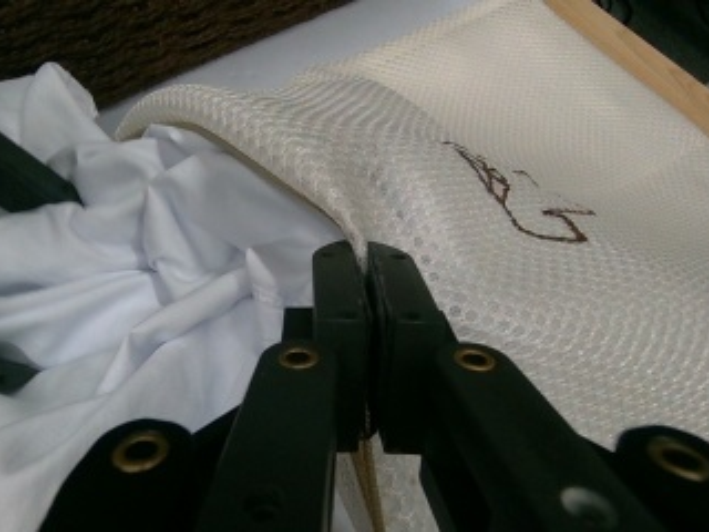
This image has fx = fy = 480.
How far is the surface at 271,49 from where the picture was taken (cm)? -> 27.5 cm
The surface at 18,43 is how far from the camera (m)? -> 0.185 m
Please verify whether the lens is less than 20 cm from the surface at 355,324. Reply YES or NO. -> YES
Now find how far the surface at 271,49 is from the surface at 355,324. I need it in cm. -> 24.2 cm
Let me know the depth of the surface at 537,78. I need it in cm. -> 29.6 cm
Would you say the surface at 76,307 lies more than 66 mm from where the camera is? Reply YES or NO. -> YES
